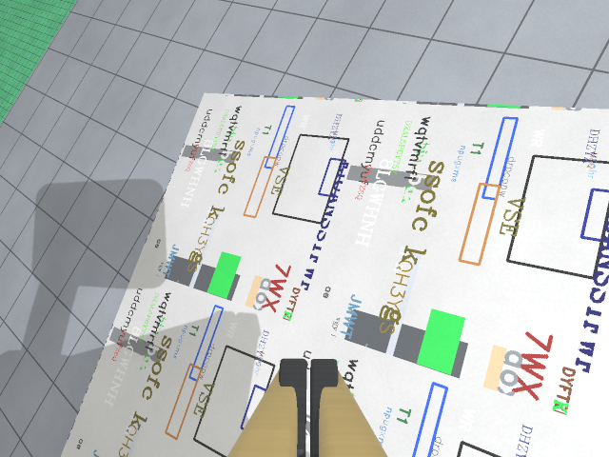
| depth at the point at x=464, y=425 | 5.6 inches |
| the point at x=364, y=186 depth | 7.2 inches |
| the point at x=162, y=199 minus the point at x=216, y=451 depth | 2.2 inches |
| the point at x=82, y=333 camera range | 9.1 inches |
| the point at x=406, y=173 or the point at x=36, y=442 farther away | The point at x=36, y=442 |
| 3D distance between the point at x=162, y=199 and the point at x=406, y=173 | 4.7 inches |
